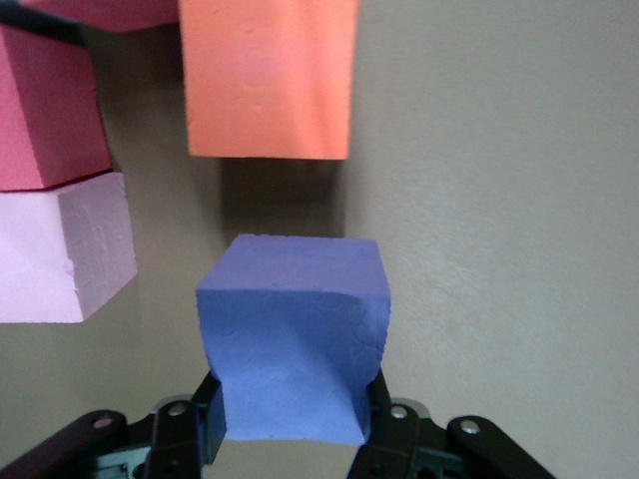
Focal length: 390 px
From the camera, how far is the purple block at (294, 308) in centimetres? Roughly is fine.
=> The purple block at (294, 308) is at a depth of 12 cm.
With the gripper opened to 10 cm, will the purple block at (294, 308) fit between the fingers?
=> yes
